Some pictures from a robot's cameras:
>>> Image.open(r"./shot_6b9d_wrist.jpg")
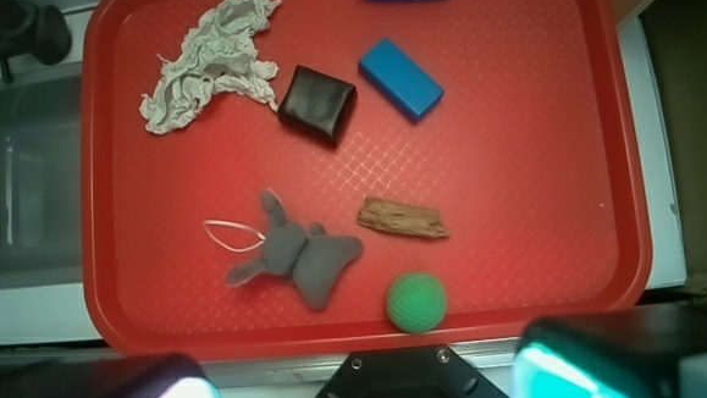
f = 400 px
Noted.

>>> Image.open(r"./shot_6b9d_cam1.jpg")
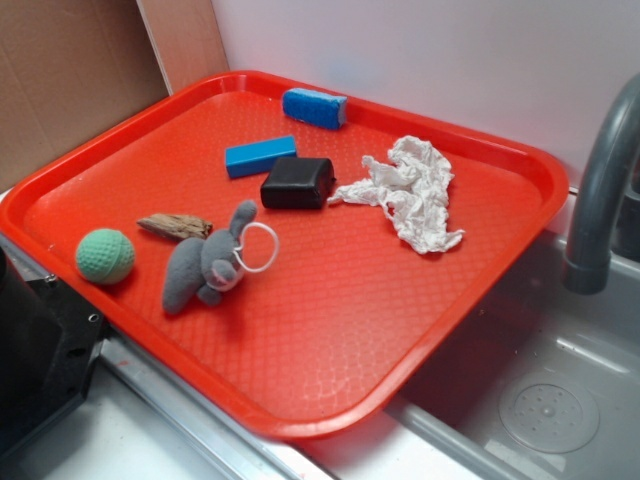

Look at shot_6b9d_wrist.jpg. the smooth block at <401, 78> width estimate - 3.2 centimetres
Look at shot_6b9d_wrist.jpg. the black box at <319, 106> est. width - 4.6 centimetres
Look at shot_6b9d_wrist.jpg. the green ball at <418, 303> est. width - 4.1 centimetres
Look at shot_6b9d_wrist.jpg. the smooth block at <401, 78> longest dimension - 6.2 centimetres
